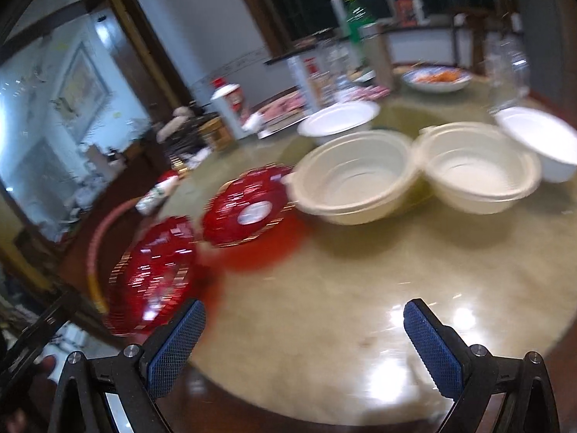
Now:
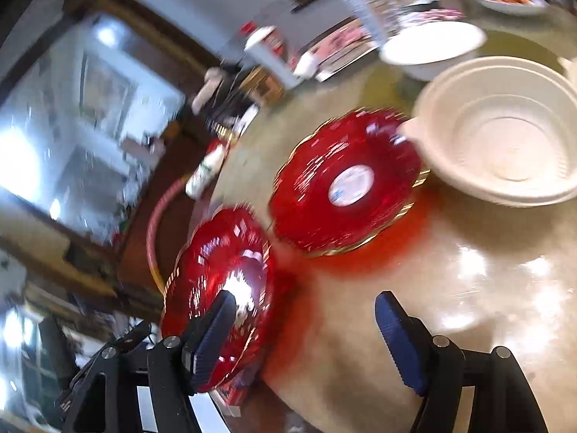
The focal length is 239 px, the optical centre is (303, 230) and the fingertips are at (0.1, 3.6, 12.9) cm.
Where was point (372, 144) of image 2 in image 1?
[276, 188]
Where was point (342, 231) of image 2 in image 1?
[241, 237]
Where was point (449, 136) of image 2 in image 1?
[320, 185]
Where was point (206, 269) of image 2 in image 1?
[148, 259]
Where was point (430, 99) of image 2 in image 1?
[308, 161]
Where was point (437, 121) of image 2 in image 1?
[309, 175]
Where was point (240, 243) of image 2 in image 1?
[177, 242]
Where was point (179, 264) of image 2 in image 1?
[132, 252]
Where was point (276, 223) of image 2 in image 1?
[202, 231]
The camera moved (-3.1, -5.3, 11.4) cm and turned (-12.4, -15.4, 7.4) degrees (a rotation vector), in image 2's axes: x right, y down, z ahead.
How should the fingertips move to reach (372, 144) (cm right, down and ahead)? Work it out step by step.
Same point in image 1: (276, 188)
Lens distortion: too large to triangulate
Depth by eye ~ 21.4 cm
Right of the camera ~ 6.7 cm
Down from the camera ~ -8.4 cm
Offset = (right, down, depth) - fingertips = (6.7, -8.4, 21.4) - (0.1, 3.6, 12.9) = (6.6, -12.0, 8.5) cm
Between the fingers? no
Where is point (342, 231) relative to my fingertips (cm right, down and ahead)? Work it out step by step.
Same point in image 1: (241, 237)
Lens distortion: small
With the camera's turn undone = (241, 237) rotated by (12.4, 15.4, -7.4) degrees = (304, 189)
Shift in y = 189 - 231 = -42 px
Pixels from centre = 189 - 230 = -41 px
Depth = (focal length * move down - pixels from centre * move ahead) / shift = (239 * (-5.3) - (-41) * 11.4) / (-42) = (-1266.7 - (-467.4)) / (-42) = -799.3 / (-42) = 19.0 cm
Right of the camera = (x - centre x) * depth / focal length = (342 - 303) * 19.0 / 239 = 3.1 cm
Down from the camera = (y - centre y) * depth / focal length = (231 - 230) * 19.0 / 239 = 0.1 cm
Offset = (right, down, depth) - fingertips = (3.1, 0.1, 19.0) - (0.1, 3.6, 12.9) = (3.0, -3.5, 6.1) cm
Between the fingers? no
